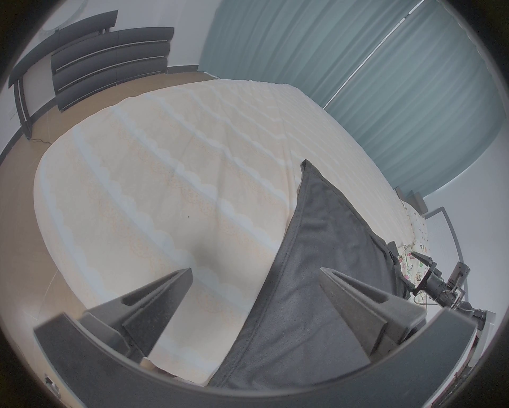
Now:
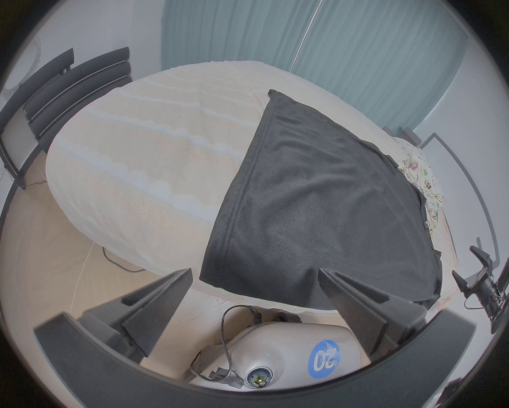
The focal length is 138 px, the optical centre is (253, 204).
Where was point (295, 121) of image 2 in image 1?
[319, 230]
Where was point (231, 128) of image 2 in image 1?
[246, 252]
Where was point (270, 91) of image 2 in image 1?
[305, 162]
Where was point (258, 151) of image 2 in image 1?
[267, 299]
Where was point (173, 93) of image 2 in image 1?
[189, 143]
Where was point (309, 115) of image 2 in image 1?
[335, 210]
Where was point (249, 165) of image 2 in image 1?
[254, 320]
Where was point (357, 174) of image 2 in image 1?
hidden
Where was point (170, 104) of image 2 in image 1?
[178, 175]
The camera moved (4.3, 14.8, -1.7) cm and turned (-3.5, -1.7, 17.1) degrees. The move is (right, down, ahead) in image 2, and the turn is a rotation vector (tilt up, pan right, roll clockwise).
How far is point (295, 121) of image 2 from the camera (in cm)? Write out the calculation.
Match in image 1: (319, 230)
Lens distortion: too large to triangulate
Depth by eye ≈ 22.7 cm
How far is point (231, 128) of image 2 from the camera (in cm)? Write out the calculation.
Match in image 1: (246, 252)
Lens distortion: too large to triangulate
Depth by eye ≈ 17.3 cm
